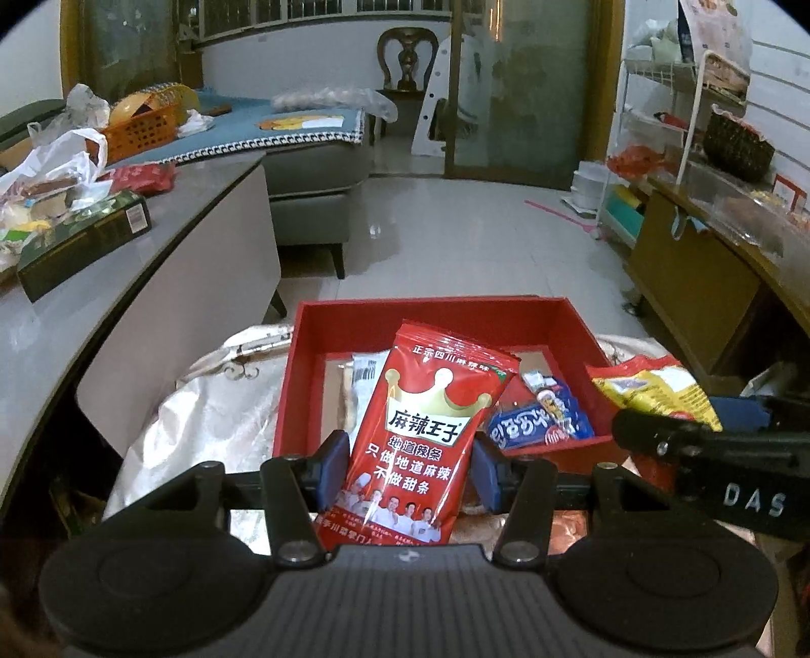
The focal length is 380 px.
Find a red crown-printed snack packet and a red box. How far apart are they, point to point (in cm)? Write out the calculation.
Red crown-printed snack packet: pixel (440, 382), depth ~ 16.4 cm
Red box: pixel (330, 330), depth ~ 37.9 cm
Difference across the image ~ 10.0 cm
Depth difference = 37.9 - 16.4 = 21.5 cm
Distance = sqrt(difference across the image**2 + depth difference**2) = sqrt(10.0**2 + 21.5**2) = 23.7 cm
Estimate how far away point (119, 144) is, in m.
0.70
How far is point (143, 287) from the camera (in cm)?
31.6
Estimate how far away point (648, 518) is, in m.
0.06
